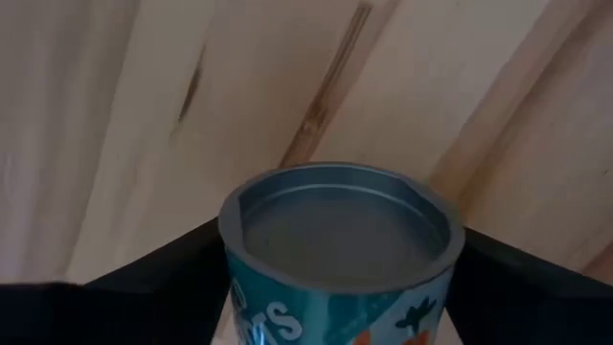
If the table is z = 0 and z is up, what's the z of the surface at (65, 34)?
0.0in
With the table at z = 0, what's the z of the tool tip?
0.7in
